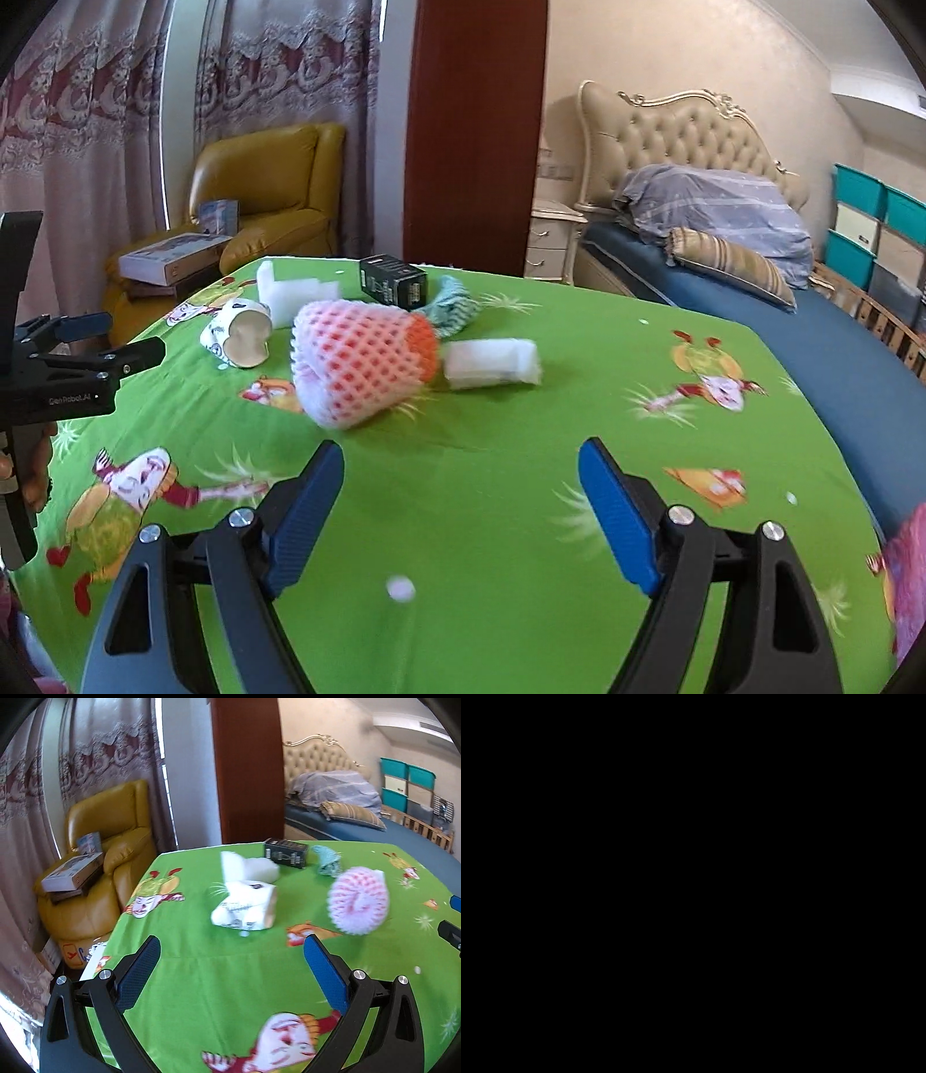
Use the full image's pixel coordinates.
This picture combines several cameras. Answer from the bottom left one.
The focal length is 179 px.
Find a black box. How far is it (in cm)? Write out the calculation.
Location: (287, 852)
Edges: (282, 865), (288, 840)
Span in pixels = sqrt((288 - 282)**2 + (865 - 840)**2) = 26 px
Physical span ~ 5.2 cm
Distance = focal length * physical span / span in pixels = 179 * 5.2 / 26 = 35.8 cm
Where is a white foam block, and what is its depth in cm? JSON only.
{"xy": [248, 868], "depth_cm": 26.0}
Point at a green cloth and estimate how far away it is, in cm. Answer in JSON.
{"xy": [202, 972], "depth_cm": 17.4}
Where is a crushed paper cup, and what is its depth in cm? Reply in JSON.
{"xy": [245, 907], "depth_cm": 19.9}
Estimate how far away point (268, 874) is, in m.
0.282
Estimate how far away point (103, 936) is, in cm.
75.9
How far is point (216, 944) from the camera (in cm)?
20.4
